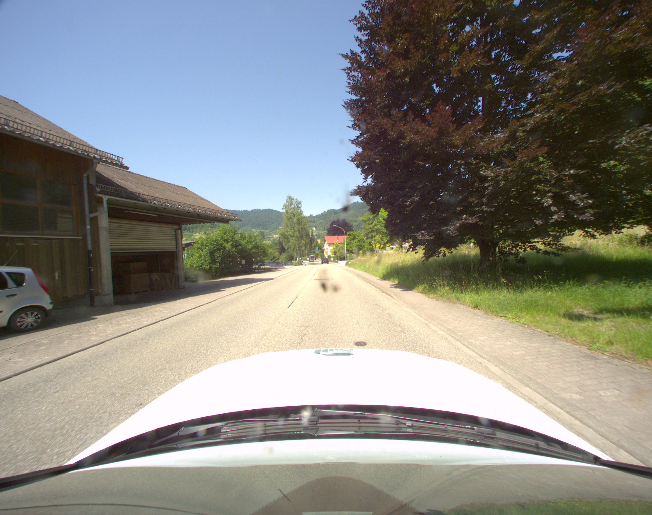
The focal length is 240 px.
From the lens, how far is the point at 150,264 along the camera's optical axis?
19.3 m

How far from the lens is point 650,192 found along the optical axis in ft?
20.9

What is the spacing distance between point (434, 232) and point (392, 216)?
1750mm

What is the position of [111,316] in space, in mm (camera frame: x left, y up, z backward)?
(6544, -1782, -7270)

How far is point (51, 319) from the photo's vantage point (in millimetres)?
6568

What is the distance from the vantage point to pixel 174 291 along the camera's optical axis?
16.8 metres

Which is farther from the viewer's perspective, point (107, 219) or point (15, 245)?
point (107, 219)

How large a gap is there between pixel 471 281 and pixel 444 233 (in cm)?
212

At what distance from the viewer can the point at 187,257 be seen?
83.3ft

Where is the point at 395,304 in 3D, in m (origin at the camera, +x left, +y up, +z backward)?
(-2.07, -1.51, -7.74)

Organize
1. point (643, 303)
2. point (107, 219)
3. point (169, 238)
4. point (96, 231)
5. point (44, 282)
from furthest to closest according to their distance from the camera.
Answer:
point (169, 238) > point (107, 219) > point (96, 231) > point (44, 282) > point (643, 303)

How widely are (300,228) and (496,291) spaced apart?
5393 centimetres

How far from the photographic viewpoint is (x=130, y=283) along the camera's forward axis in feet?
53.7

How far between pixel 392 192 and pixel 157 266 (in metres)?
19.5

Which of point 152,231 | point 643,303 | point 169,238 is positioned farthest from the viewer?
point 169,238

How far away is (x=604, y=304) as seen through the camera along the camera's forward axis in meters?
5.10

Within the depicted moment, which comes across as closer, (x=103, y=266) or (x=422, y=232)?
(x=422, y=232)

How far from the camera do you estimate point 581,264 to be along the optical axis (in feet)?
30.0

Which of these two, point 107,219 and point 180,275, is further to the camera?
point 180,275

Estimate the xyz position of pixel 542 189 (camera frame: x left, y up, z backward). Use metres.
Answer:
(-4.79, 1.49, -5.52)

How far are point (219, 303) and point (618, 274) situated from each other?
42.1 feet

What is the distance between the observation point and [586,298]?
547 cm

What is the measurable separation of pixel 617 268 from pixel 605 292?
2.52 m
